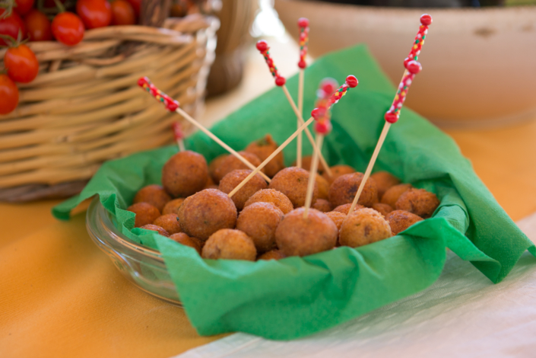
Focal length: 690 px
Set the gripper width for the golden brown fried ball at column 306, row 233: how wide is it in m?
0.030 m
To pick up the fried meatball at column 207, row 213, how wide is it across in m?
0.030 m
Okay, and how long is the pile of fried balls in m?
0.166 m
